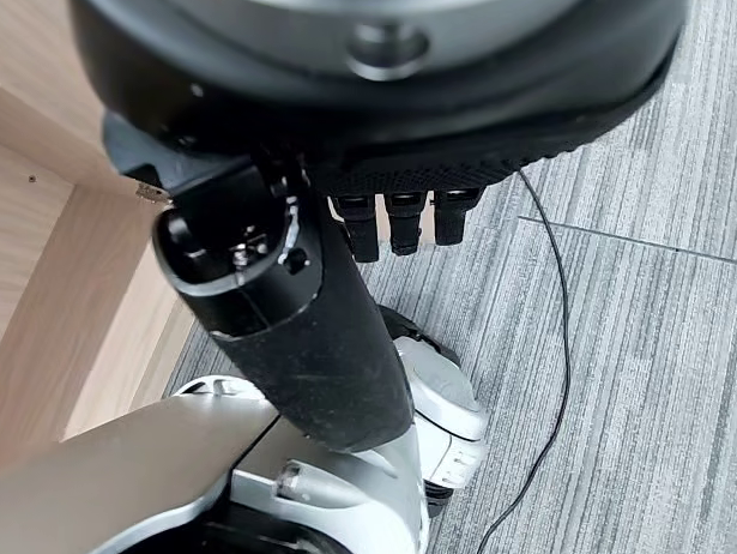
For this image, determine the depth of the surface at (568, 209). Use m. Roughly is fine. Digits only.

0.56

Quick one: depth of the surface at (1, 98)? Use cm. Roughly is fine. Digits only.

32

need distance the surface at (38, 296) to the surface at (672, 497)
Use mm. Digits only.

1012

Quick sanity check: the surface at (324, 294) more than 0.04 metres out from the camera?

Yes

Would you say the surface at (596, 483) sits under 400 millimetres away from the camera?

No

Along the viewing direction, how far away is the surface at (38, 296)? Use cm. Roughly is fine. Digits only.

63

